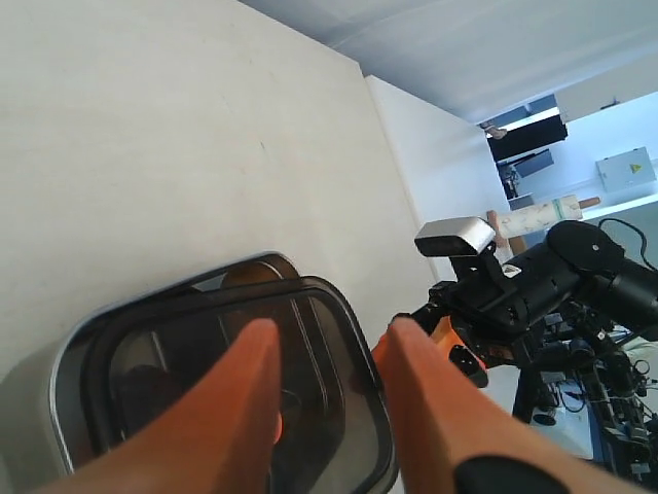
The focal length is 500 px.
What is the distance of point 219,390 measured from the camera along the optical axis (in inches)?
3.32

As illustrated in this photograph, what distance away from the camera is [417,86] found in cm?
142.0

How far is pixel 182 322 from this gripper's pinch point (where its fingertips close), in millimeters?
162

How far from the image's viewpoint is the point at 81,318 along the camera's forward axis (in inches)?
11.52

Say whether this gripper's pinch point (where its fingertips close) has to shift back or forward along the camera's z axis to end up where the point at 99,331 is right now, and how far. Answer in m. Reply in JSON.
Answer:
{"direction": "forward", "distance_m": 0.106}

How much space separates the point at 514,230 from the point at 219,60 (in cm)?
131.5

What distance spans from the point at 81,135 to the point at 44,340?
0.137m

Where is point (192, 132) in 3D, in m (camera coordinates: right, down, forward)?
(-0.117, -0.079, 0.440)

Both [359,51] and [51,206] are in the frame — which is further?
[359,51]

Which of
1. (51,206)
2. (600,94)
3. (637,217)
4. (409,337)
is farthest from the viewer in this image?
(637,217)

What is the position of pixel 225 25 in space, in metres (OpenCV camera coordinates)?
(-0.111, -0.215, 0.554)

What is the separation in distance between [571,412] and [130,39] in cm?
169.7

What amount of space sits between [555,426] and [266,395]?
1.839 metres

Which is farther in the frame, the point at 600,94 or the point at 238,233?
the point at 600,94

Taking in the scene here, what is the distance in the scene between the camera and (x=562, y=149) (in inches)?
218.94

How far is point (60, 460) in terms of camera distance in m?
0.194

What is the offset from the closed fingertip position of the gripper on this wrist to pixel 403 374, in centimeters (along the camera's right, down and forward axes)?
(1.3, -0.3, -2.1)

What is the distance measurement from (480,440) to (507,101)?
2.164 meters

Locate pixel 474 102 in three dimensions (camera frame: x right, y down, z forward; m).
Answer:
(0.533, -0.441, 1.851)

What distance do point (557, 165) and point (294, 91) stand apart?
18.421 feet

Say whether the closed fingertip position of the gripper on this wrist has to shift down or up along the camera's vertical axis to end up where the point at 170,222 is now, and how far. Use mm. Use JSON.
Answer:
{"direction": "up", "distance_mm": 32}

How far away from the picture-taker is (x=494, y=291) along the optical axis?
0.359 metres

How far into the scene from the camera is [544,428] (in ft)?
5.410

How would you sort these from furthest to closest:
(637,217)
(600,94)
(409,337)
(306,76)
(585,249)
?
(637,217) → (600,94) → (306,76) → (585,249) → (409,337)

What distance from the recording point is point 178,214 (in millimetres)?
390

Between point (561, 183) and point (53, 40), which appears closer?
point (53, 40)

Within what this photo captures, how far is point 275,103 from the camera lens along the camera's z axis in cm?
59.5
